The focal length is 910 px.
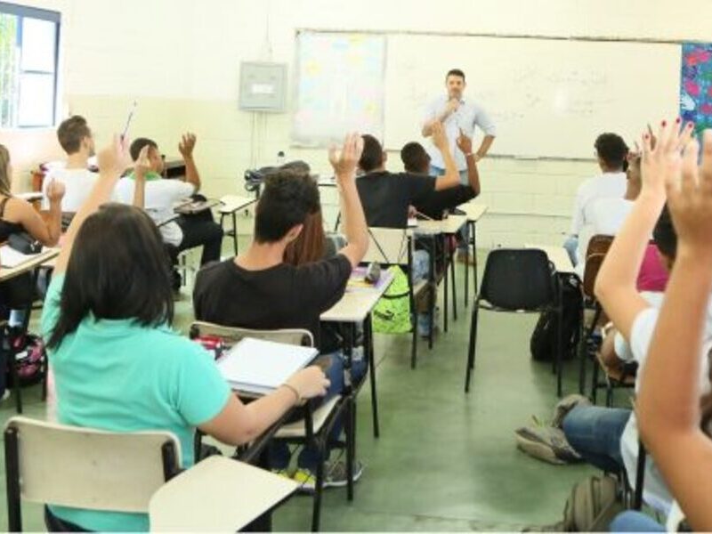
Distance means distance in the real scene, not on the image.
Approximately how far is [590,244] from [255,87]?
5268mm

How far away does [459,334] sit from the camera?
5780 mm

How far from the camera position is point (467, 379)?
4.69m

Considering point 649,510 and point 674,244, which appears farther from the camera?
point 649,510

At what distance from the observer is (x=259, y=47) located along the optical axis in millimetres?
8878

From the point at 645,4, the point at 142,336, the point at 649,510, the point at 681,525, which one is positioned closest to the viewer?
the point at 681,525

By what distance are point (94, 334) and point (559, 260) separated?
330cm

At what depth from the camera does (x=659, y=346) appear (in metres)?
1.10

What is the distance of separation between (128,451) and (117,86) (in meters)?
6.89

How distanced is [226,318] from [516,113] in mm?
6167

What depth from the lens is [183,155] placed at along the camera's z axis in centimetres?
627

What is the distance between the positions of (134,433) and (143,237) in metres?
0.42

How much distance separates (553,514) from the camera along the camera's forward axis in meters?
3.26

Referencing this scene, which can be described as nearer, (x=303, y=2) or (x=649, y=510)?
(x=649, y=510)

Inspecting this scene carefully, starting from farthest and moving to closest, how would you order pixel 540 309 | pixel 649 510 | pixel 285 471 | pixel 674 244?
1. pixel 540 309
2. pixel 285 471
3. pixel 649 510
4. pixel 674 244

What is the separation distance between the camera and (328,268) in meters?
2.95

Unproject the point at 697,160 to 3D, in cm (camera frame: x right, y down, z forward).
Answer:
(41, -13, 111)

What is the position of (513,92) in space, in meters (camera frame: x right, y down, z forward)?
(1.47, -1.63, 8.54)

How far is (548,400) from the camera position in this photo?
15.0 ft

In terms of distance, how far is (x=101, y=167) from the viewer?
2.81 meters

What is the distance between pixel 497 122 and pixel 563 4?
1218 millimetres

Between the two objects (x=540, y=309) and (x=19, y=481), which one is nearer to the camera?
(x=19, y=481)

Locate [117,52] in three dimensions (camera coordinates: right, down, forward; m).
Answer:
(-2.14, -1.92, 8.16)
